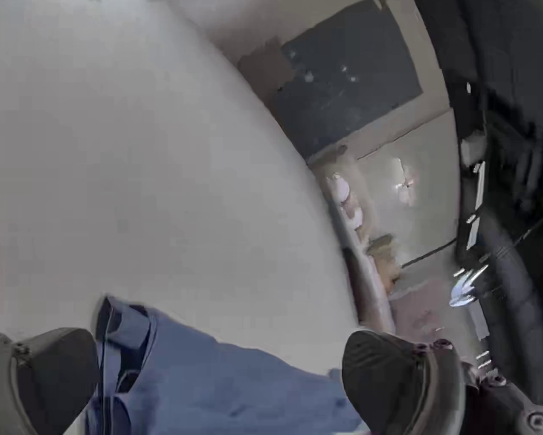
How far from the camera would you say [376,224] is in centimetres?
440.9

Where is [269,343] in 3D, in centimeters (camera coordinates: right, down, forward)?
(0.3, 18.0, 32.1)

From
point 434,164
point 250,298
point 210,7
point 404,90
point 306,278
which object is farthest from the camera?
point 434,164

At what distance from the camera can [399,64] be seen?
8.061 ft

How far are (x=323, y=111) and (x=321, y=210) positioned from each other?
2.166 metres

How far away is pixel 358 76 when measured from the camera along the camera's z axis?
259.1cm

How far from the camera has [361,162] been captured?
3483 mm

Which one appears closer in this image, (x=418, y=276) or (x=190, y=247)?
(x=190, y=247)

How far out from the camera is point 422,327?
590.9cm

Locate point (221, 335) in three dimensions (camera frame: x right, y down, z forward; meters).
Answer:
(-0.051, 0.130, 0.242)

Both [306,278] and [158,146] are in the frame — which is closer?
[158,146]

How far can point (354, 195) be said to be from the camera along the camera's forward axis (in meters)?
3.345

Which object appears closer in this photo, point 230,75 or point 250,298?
point 250,298

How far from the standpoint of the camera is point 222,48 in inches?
87.37

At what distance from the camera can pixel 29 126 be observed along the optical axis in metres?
0.123

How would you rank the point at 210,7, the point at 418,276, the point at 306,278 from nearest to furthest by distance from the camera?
the point at 306,278
the point at 210,7
the point at 418,276

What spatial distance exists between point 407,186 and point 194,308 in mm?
4405

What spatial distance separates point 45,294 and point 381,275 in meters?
5.645

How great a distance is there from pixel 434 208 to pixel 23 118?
5.407 m

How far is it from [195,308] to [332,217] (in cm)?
256.6

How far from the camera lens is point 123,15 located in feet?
1.158

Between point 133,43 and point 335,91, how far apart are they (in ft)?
9.511

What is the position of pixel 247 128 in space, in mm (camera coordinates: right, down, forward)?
(-65, -266, 695)
